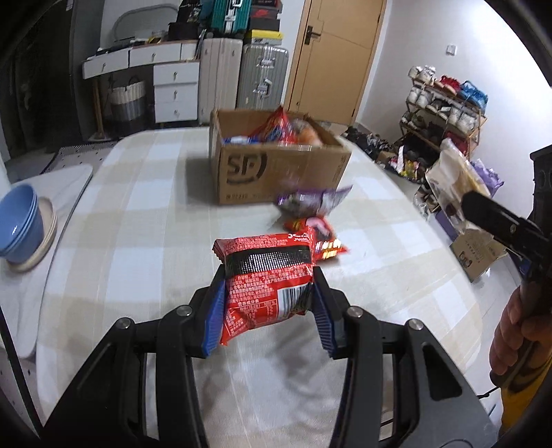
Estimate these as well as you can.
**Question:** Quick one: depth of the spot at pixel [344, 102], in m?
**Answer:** That's 2.305 m.

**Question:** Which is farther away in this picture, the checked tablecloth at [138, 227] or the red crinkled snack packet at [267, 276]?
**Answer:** The checked tablecloth is further away.

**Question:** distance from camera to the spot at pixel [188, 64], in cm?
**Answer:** I'd estimate 131.3 cm.

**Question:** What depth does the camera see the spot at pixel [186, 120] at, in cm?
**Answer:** About 171.0 cm from the camera.

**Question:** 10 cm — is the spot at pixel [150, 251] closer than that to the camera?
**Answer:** no

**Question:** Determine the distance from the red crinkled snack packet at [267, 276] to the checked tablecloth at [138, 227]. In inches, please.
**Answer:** I'd say 11.5 in.

